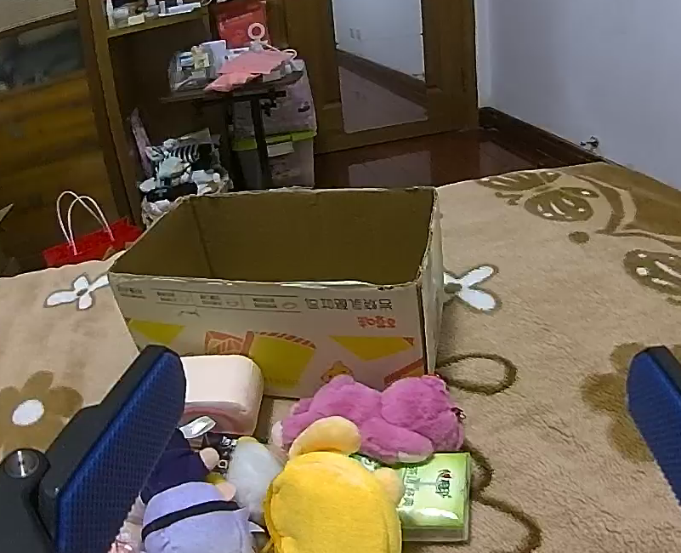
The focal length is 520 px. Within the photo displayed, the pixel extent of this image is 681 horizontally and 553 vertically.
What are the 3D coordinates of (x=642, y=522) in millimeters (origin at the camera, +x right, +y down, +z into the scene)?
(174, 158, 255)

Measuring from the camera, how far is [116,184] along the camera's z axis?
1.479m

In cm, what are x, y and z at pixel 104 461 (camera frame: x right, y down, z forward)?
(-4.1, 3.3, 8.0)

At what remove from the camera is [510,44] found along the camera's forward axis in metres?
1.980

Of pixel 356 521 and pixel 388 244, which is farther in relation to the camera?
pixel 388 244

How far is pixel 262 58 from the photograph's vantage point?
4.364ft

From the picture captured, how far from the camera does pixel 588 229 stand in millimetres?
535

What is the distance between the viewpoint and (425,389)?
1.055 ft

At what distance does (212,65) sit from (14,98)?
26.21 inches

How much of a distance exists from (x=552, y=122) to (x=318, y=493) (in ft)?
6.437

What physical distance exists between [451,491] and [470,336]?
17.2cm

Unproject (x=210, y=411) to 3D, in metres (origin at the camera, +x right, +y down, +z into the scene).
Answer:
(-0.090, 0.094, 0.346)

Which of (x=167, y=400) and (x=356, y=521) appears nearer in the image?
(x=167, y=400)

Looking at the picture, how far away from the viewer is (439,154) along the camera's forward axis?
2184mm

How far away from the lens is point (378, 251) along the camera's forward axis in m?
0.470

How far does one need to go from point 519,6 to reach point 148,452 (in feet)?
7.212

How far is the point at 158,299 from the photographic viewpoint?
374mm

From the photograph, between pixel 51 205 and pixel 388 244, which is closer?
pixel 388 244

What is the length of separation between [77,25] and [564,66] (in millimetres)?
1671

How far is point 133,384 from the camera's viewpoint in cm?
9.6

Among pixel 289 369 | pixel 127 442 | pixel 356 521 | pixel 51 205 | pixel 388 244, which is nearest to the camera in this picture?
pixel 127 442

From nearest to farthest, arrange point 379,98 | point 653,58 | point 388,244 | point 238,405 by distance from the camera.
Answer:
point 238,405
point 388,244
point 653,58
point 379,98

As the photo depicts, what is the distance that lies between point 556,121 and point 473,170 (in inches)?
15.23
